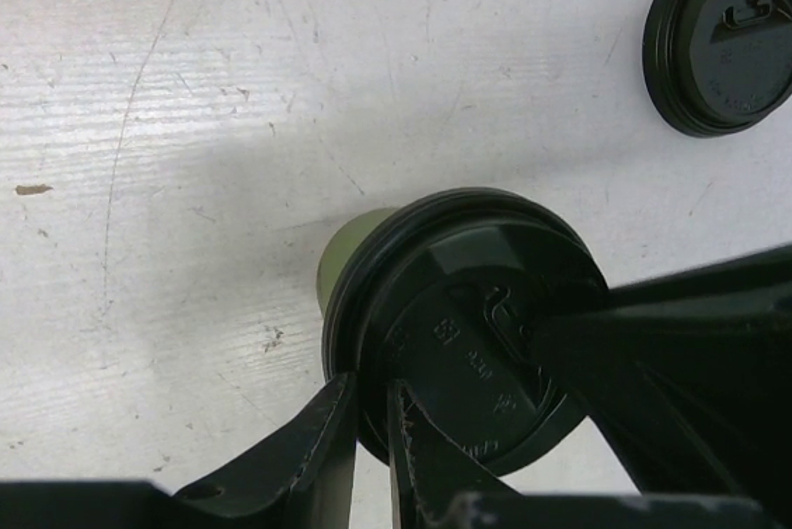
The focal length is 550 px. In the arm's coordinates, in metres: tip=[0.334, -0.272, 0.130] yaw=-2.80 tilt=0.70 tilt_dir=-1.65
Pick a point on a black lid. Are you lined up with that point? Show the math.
Black lid: pixel (731, 47)
Where the gripper would land if it went straight down: (370, 389)
Gap right in the image ≈ 0.206 m
Gap up in the image ≈ 0.118 m
Image right, in the arm's axes = (cos(yaw), sin(yaw)) = (cos(-2.80), sin(-2.80)) = (-0.942, -0.335)
Image up, in the arm's axes = (-sin(yaw), cos(yaw)) = (0.335, -0.942)
Move = gap right × image right + gap up × image up = 0.206 × (-0.942, -0.335) + 0.118 × (0.335, -0.942) = (-0.155, -0.180) m
New position = tip + move = (0.334, -0.272) + (-0.155, -0.180) = (0.179, -0.452) m
Distance to move = √((-0.155)² + (-0.180)²) = 0.238 m
Lined up (within 0.02 m)? 0.238 ≥ 0.02, so no
